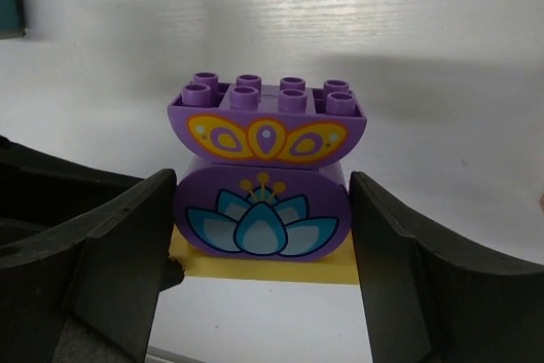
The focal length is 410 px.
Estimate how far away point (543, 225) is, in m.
0.215
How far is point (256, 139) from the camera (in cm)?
12.9
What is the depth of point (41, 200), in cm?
16.8
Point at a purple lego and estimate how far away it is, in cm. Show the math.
Position in the image: (261, 193)
Edges: (258, 259), (269, 85)
Apparent span = √((269 - 258)² + (259 - 85)²) = 174 px
True span ≈ 6.3 cm
Depth = focal length × true span / apparent span = 410 × 6.3 / 174 = 14.8 cm
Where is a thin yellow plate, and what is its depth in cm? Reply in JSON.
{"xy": [334, 269], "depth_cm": 14.8}
